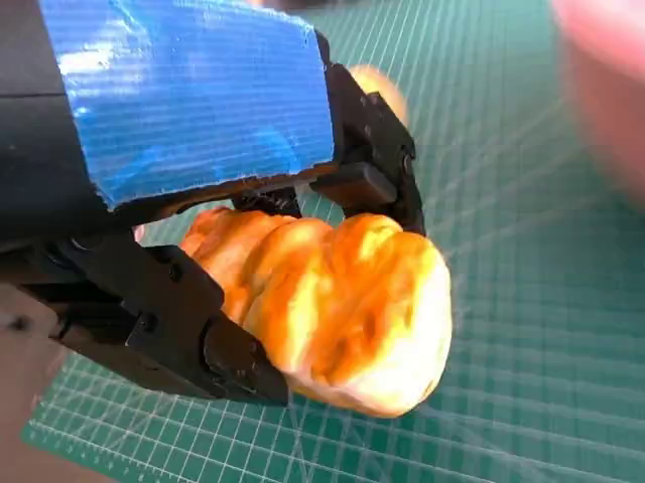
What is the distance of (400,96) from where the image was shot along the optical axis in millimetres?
275

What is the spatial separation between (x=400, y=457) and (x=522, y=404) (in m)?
0.05

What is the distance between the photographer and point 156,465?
0.560ft

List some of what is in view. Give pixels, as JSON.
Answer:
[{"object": "golden bread", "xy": [343, 307]}]

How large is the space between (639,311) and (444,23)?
0.866 ft

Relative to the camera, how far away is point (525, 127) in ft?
0.73

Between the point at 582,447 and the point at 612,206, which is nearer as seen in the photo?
the point at 582,447

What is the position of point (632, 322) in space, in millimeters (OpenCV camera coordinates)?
(117, 29, 147)

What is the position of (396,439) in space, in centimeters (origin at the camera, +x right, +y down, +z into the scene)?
(2.8, 7.4, 14.8)

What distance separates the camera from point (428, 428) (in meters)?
0.15

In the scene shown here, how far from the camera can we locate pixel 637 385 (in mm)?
134

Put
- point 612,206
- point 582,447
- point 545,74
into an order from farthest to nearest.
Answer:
1. point 545,74
2. point 612,206
3. point 582,447

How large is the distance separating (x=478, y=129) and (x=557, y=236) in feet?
0.29

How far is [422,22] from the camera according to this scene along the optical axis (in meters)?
0.33

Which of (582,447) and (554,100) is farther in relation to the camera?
(554,100)

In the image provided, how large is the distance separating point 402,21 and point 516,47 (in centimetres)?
11.2

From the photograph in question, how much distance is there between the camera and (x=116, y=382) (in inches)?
8.07

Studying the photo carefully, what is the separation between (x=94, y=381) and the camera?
210 millimetres
